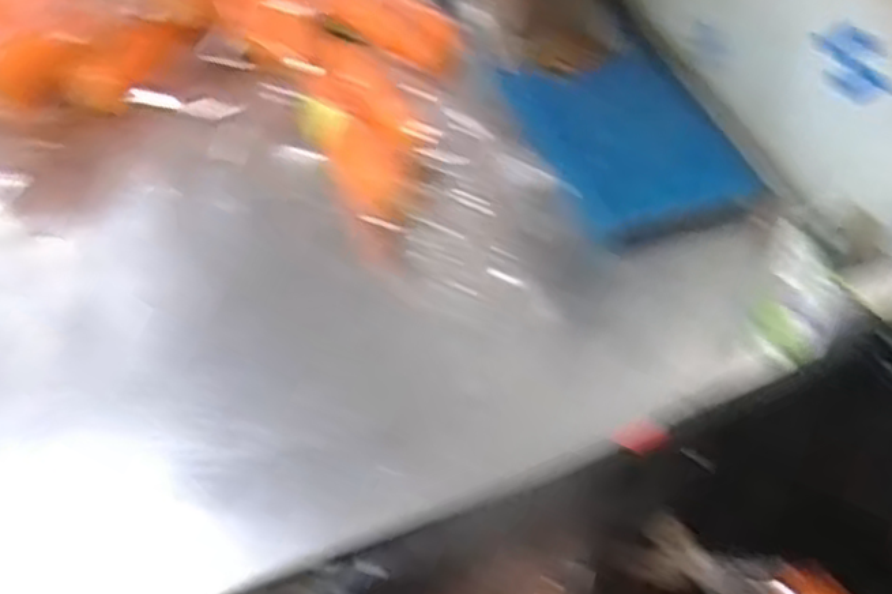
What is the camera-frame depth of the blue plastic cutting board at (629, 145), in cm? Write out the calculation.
Opposite edges: (495, 74), (764, 191)
True size across the view ≈ 25.5 cm
Size in the image = √((764 − 495)² + (191 − 74)²) = 293 px
Focal length ≈ 940 px
Depth = focal length × true size / size in the image = 940 × 25.5 / 293 = 81.8 cm
